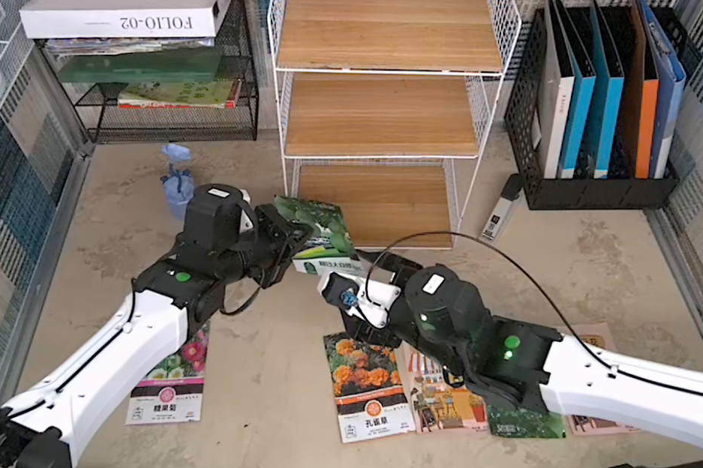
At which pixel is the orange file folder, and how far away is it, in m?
(645, 142), 0.989 m
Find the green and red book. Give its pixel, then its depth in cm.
(223, 95), 102.9 cm
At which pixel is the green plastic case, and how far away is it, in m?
(203, 67), 1.015 m
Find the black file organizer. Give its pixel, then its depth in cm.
(593, 93), 89.9 cm
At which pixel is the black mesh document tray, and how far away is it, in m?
(108, 123), 1.222 m
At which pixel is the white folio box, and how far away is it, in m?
(54, 1), 0.852 m
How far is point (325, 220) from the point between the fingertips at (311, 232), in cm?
3.6
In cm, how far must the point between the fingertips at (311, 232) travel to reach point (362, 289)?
21.9
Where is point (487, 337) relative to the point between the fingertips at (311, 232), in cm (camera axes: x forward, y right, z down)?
-23.8, 19.0, 8.9
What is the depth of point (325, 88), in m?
0.968
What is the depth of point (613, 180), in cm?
105.4
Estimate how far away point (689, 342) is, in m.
0.936
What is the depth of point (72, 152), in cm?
125.1
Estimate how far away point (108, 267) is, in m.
1.038
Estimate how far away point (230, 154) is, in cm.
119.6
